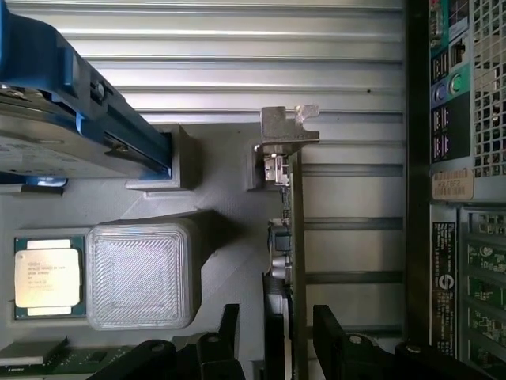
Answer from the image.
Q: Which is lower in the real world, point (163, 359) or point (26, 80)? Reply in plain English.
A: Point (163, 359) is lower.
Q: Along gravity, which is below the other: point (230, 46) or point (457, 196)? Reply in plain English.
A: Point (230, 46) is lower.
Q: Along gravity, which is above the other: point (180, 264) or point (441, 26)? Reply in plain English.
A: It's point (180, 264).
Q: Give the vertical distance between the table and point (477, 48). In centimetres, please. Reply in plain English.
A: Its height is 6.6 cm.
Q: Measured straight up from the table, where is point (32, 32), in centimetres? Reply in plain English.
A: It's 15.6 cm up.
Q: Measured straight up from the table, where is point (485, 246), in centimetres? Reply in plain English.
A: It's 4.0 cm up.
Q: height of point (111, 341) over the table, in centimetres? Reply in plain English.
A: Its height is 0.0 cm.
